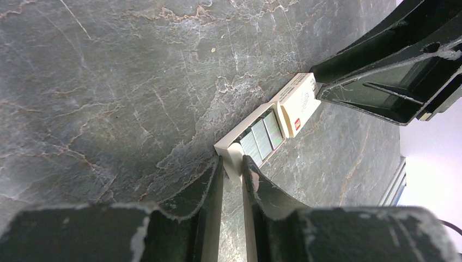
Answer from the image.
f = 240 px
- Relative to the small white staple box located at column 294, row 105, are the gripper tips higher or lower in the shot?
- lower
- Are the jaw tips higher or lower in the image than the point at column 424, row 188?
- higher
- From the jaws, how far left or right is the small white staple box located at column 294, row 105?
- right: 0.048 m
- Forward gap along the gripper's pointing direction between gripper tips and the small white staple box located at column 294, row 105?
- 0.050 m
